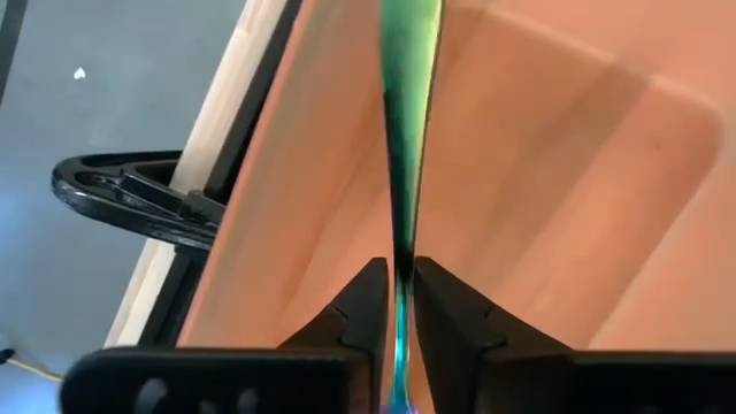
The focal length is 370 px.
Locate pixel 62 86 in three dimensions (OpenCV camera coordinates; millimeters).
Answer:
(-696, -280, 832)

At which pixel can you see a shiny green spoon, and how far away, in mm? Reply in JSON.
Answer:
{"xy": [409, 115], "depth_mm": 77}

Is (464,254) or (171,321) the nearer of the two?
(464,254)

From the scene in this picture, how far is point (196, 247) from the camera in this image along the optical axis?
12.8 cm

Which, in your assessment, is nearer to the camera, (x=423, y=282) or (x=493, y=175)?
(x=423, y=282)

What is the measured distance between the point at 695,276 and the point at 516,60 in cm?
9.5

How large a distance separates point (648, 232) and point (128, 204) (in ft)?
0.581

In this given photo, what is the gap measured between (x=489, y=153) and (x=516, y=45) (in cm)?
3.7

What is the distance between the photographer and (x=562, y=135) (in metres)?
0.126

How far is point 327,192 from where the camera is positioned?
0.143 meters

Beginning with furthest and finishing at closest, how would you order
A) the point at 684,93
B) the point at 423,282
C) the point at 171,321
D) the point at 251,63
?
the point at 171,321 → the point at 251,63 → the point at 684,93 → the point at 423,282

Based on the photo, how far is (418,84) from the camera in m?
0.075

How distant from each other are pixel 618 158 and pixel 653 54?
3.3 cm

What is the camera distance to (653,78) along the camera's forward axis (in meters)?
0.118

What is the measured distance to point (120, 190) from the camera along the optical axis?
0.435ft

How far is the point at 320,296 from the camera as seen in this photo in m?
0.153

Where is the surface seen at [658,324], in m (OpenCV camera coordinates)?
(0.102, 0.040, 0.130)

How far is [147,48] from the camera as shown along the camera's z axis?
764 millimetres
